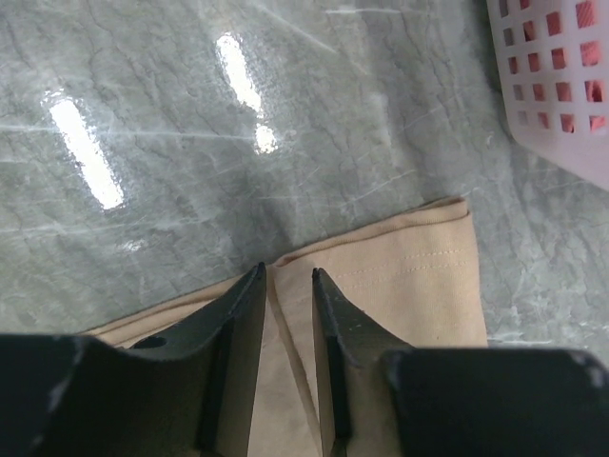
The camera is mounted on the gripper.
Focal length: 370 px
- How far from the tips of my gripper is the tan cloth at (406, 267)?
- 0.062 m
